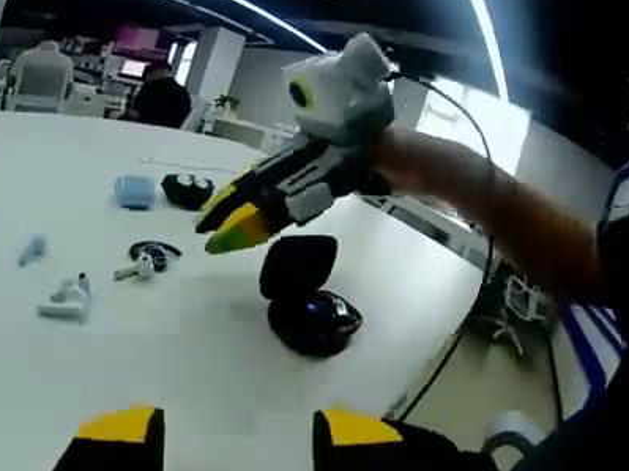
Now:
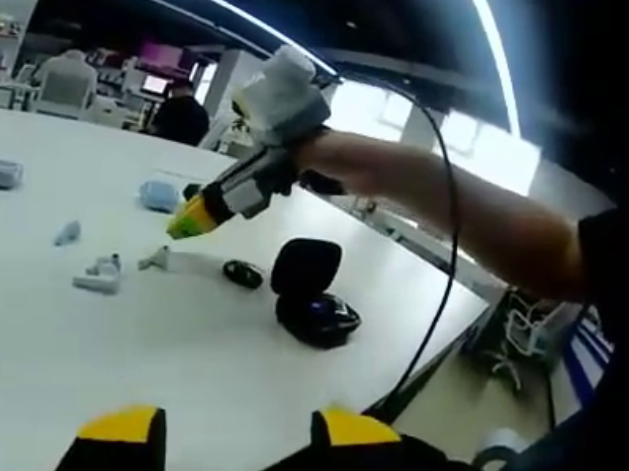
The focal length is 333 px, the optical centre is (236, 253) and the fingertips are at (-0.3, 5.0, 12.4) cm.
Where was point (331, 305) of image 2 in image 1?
[329, 306]
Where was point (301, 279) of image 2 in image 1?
[295, 281]
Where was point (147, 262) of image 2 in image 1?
[125, 272]
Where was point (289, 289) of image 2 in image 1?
[281, 292]
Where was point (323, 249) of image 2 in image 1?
[318, 245]
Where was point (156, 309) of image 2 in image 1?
[136, 325]
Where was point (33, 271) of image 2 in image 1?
[1, 296]
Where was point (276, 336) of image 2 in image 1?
[270, 343]
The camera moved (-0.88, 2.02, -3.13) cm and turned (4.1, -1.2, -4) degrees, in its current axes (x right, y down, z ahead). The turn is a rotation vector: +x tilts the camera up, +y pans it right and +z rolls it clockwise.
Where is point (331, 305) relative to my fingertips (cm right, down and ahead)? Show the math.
Same point in image 1: (329, 306)
Lens distortion: small
Without the rotation = (329, 306) rotated by (-4.1, 1.2, 4) degrees = (333, 338)
Shift in y = 338 - 305 = 33 px
Pixels from centre = 338 - 253 = 85 px
Depth = (focal length × move down - pixels from centre × move ahead) / shift = (333 × 2.02 - 85 × (-3.13)) / 33 = (672.66 - (-266.05)) / 33 = 938.71 / 33 = 28.4 cm
Right of the camera ≈ 8.4 cm
Down from the camera ≈ 4.7 cm
Offset = (right, down, depth) - fingertips = (8.4, 4.7, 28.4) - (-0.3, 5.0, 12.4) = (8.7, -0.3, 16.0) cm
Between the fingers? no
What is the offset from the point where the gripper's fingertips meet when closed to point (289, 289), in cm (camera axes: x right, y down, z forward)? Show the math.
Same point in image 1: (281, 292)
Lens distortion: small
Without the rotation = (281, 292) rotated by (-4.1, 1.2, 4) degrees = (285, 320)
Shift in y = 320 - 289 = 31 px
Pixels from centre = 320 - 253 = 67 px
Depth = (focal length × move down - pixels from centre × move ahead) / shift = (333 × 2.02 - 67 × (-3.13)) / 31 = (672.66 - (-209.71)) / 31 = 882.37 / 31 = 28.5 cm
Right of the camera = (x - centre x) × depth / focal length = (289 - 236) × 28.5 / 333 = 4.5 cm
Down from the camera = (y - centre y) × depth / focal length = (289 - 253) × 28.5 / 333 = 3.1 cm
Offset = (right, down, depth) - fingertips = (4.5, 3.1, 28.5) - (-0.3, 5.0, 12.4) = (4.8, -1.9, 16.1) cm
Between the fingers? no
